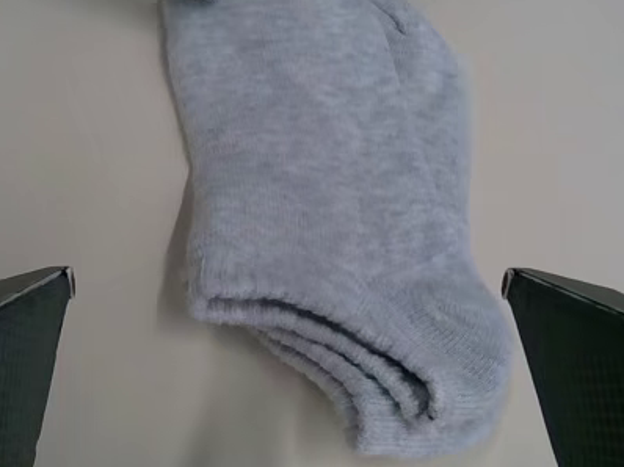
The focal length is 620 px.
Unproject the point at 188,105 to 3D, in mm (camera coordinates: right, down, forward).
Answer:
(-38, -40, 188)

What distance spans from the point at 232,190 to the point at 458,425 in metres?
0.083

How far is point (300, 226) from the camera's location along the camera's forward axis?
16.5 centimetres

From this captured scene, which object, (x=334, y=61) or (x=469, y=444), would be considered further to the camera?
(x=334, y=61)

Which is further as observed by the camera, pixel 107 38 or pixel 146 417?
pixel 107 38

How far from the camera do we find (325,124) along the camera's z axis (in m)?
0.191

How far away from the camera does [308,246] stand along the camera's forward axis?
0.161m

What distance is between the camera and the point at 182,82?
19.3 cm

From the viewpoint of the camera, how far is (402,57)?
22.2 cm

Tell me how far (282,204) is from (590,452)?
0.104m

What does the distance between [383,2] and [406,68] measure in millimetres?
34

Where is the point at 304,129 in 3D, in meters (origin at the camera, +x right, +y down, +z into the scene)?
(-0.002, -0.032, 0.188)

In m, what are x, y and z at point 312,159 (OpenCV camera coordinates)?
(0.000, -0.022, 0.182)

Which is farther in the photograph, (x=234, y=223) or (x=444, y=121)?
(x=444, y=121)

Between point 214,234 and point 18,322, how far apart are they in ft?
0.266

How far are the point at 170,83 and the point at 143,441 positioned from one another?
116mm

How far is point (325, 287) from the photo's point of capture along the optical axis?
0.504 feet

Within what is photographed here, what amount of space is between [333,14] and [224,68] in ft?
0.150

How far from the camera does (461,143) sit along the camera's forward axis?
0.214m

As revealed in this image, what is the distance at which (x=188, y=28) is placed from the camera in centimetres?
20.2

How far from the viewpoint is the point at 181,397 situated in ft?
0.474
